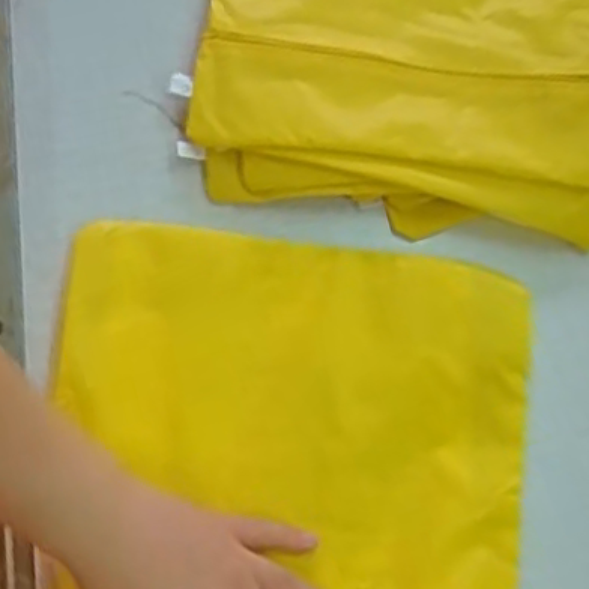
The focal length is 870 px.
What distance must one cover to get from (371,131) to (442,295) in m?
0.107

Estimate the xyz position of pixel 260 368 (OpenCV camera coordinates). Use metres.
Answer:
(-0.020, 0.042, 0.497)

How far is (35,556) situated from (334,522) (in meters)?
0.160

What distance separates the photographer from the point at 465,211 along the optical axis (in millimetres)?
536

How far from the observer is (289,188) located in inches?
20.54

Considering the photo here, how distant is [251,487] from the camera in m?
0.487

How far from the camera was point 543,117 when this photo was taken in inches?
21.40

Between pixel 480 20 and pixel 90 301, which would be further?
pixel 480 20

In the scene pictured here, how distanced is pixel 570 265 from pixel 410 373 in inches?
4.97

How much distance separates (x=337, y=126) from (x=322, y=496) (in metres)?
0.215

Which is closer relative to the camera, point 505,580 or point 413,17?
point 505,580

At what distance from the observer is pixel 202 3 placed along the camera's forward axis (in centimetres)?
55.1

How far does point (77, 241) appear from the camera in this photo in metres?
0.494

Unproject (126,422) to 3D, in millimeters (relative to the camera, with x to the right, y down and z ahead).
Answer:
(-94, 72, 487)

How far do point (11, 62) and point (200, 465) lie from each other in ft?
0.897

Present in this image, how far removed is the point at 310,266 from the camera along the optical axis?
0.506m

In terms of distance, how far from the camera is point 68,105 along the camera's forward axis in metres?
0.533

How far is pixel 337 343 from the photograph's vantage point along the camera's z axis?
49.8 cm

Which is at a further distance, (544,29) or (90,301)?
(544,29)

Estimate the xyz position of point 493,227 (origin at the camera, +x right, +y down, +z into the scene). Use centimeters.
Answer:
(12.0, -4.1, 53.7)

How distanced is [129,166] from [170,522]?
0.744 ft
